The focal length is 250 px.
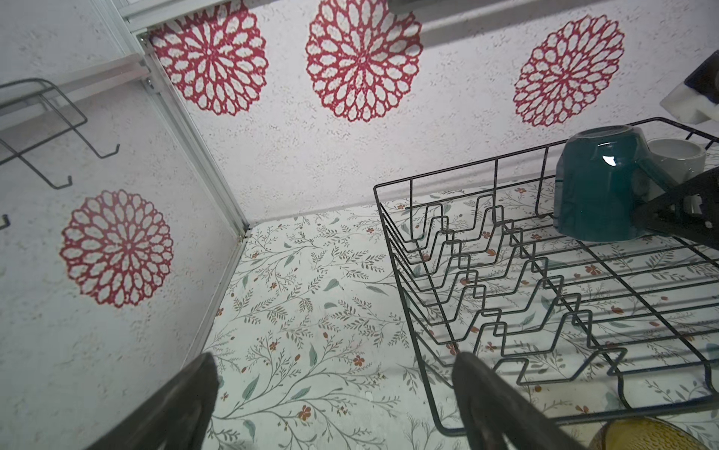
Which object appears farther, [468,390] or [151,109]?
[151,109]

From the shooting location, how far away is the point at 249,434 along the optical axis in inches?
12.27

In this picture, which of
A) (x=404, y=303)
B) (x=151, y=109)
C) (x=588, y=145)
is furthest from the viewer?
(x=151, y=109)

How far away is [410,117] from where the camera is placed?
0.49 meters

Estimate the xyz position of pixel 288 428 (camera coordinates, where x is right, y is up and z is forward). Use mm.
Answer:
(-66, -235, 307)

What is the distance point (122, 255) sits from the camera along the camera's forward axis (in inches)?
14.77

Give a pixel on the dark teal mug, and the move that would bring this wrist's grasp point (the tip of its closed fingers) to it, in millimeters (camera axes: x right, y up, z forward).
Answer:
[595, 195], offset (293, 80, 194)

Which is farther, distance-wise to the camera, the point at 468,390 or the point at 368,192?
the point at 368,192

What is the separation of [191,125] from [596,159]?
25.00 inches

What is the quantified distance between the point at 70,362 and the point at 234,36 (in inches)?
19.19

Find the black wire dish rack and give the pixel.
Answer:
[468,169]

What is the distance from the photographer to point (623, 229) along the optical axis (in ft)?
0.94

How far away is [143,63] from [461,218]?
2.022 feet

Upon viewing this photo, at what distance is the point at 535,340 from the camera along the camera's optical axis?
0.31 metres

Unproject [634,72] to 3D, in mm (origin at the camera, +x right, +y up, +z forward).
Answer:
(512, 245, 440)

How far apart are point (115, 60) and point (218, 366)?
45.9 cm

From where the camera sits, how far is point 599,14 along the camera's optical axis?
1.290ft

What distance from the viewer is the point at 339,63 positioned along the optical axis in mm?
438

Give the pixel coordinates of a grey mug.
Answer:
(677, 156)

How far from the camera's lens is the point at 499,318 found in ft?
1.10
